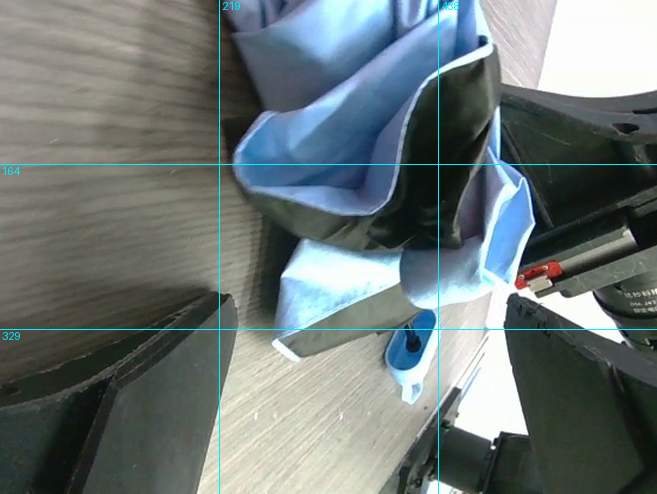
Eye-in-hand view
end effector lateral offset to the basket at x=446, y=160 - right: 2.2 centimetres
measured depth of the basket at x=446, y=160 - 13.4 centimetres
